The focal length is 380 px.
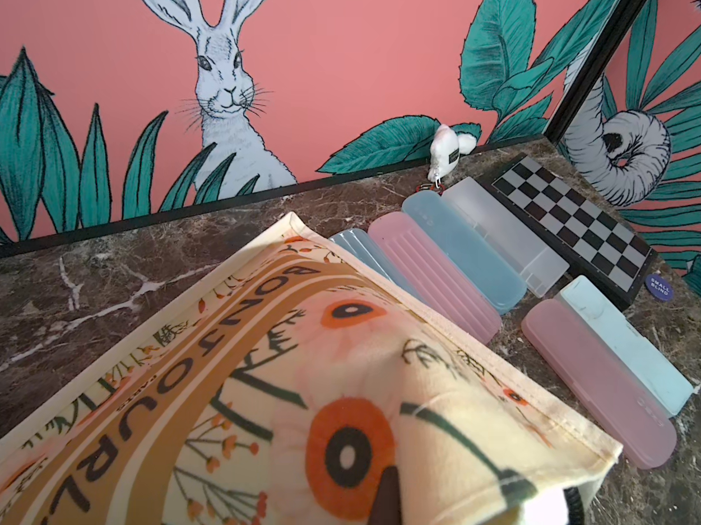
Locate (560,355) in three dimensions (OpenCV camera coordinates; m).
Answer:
(0.272, 0.113, 0.447)

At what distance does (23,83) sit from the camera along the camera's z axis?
15.67 inches

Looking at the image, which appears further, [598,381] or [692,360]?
[692,360]

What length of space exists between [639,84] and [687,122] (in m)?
0.111

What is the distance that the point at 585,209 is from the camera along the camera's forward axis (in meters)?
0.592

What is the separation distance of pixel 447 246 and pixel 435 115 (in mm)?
242

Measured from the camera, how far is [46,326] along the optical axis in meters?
0.430

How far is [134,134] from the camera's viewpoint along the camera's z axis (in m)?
0.470

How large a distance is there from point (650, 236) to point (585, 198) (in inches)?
7.81

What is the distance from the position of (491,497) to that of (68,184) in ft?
1.794

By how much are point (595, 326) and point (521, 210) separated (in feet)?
0.655

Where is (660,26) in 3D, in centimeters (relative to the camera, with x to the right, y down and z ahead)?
(52.6, -37.7, 57.3)

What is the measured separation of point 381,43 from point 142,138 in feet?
1.026

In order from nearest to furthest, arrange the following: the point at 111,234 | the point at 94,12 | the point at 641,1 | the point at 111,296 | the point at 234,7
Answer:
the point at 94,12
the point at 234,7
the point at 111,296
the point at 111,234
the point at 641,1

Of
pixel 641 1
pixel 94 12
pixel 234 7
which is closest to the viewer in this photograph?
pixel 94 12

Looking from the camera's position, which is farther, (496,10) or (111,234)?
(496,10)

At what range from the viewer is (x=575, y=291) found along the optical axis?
1.629 feet

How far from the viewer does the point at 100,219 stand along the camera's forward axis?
52.8cm

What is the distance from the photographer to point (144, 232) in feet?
1.661

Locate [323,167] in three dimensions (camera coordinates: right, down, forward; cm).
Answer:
(-3.8, -14.2, 62.1)

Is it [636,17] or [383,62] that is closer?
[383,62]

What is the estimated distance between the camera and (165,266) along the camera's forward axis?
1.582 feet

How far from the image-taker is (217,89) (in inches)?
18.47
